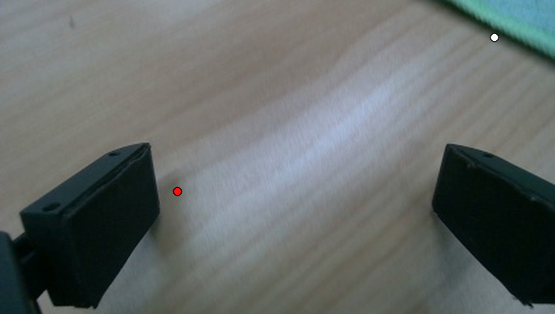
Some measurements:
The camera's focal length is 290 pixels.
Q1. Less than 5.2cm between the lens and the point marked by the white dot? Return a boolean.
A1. false

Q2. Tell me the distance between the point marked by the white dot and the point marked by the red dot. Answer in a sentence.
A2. The segment joining the point marked by the white dot and the point marked by the red dot has a length of 15.1cm.

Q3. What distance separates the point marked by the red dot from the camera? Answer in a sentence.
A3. The camera depth at the point marked by the red dot is 10.0cm.

